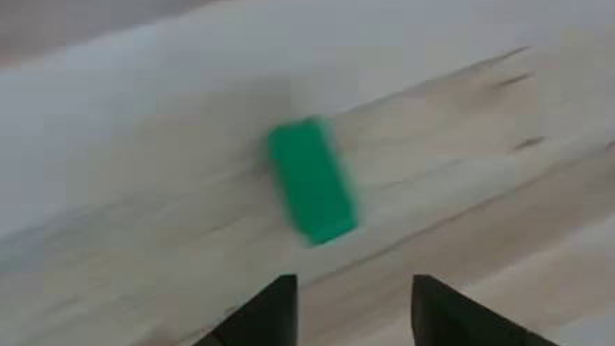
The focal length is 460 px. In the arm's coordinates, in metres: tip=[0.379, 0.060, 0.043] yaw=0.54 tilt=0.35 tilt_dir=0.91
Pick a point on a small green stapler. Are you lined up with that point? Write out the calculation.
Small green stapler: pixel (313, 183)
Going straight down, the gripper lands at: (295, 234)
Error right in the picture ≈ 0.001 m
Error up in the picture ≈ 0.021 m
Picture right, in the arm's axes = (cos(yaw), sin(yaw)) = (cos(0.54), sin(0.54)) = (0.858, 0.514)
Picture up, in the arm's axes = (-sin(yaw), cos(yaw)) = (-0.514, 0.858)
Move = error right · picture right + error up · picture up = 0.001 · (0.858, 0.514) + 0.021 · (-0.514, 0.858) = (-0.010, 0.019) m
Target = tip + move = (0.379, 0.060) + (-0.010, 0.019) = (0.369, 0.079) m
Length of the move = √((-0.010)² + 0.019²) = 0.021 m
Lined up (within 0.02 m)? 0.021 ≥ 0.02, so no
